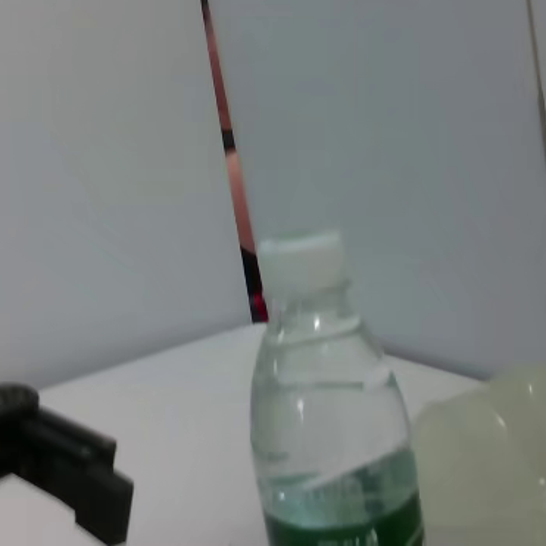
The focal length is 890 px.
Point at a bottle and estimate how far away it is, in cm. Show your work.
Position in the image: (330, 431)
Edge pixels: (251, 405), (396, 385)
Span in the image = √((396 - 251)² + (405 - 385)²) = 146 px
Real span ≈ 5.3 cm
Distance from the camera = focal length × real span / span in the image = 890 × 5.3 / 146 = 32.3 cm
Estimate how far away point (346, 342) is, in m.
0.318
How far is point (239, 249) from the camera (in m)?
0.926
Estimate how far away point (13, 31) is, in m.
0.800
